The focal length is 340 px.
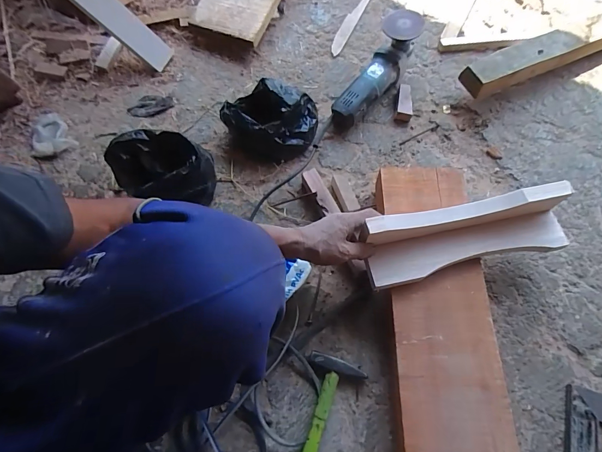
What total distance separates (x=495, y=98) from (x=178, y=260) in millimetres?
827

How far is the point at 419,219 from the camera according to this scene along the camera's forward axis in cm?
50.5

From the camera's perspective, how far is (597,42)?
0.751m

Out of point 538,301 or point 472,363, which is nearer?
point 472,363

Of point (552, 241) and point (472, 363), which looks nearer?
point (472, 363)

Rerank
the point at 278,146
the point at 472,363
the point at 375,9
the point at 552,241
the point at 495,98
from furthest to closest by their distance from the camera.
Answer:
1. the point at 375,9
2. the point at 495,98
3. the point at 278,146
4. the point at 552,241
5. the point at 472,363

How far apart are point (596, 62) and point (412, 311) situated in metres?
0.807

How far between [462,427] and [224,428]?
33.6 cm

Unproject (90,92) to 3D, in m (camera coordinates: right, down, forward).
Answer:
(-0.448, -0.285, 0.759)

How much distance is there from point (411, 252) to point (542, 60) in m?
0.563

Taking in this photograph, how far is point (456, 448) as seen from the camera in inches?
17.47

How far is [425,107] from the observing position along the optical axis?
768mm

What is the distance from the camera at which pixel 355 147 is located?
0.725 metres

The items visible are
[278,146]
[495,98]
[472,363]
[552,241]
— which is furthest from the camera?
[495,98]

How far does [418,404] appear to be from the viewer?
470 mm

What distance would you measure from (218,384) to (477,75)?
2.447ft

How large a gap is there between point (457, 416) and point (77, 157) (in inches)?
31.82

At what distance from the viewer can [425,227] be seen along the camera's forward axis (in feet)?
1.655

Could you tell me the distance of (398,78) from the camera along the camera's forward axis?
772mm

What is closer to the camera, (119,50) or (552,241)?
(552,241)

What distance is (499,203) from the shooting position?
509 mm

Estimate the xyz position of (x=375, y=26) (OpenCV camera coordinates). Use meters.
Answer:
(0.192, -0.505, 0.867)

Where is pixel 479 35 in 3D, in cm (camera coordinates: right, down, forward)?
(45.0, -47.9, 84.8)
